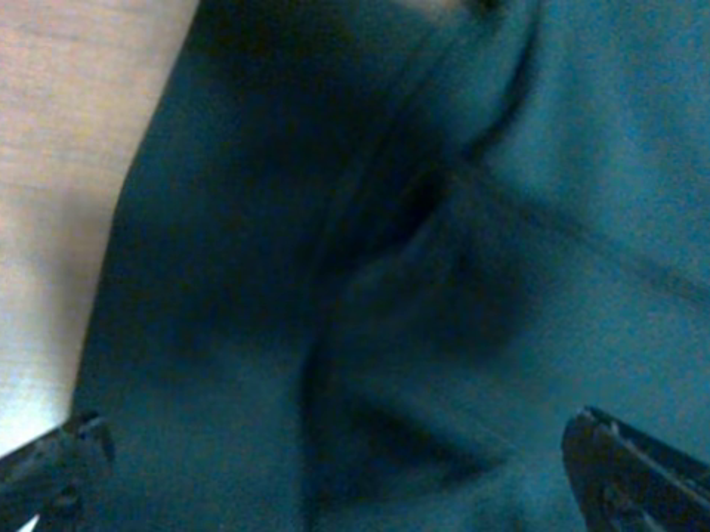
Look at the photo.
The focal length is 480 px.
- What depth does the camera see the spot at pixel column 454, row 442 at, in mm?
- 156 mm
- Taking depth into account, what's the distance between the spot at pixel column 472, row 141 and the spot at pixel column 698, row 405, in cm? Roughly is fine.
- 14 cm
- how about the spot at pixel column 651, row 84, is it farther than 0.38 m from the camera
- no
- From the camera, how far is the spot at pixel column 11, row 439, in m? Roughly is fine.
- 0.12 m
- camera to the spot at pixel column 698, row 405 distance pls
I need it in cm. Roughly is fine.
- 19 cm
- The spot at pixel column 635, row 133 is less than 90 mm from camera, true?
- no
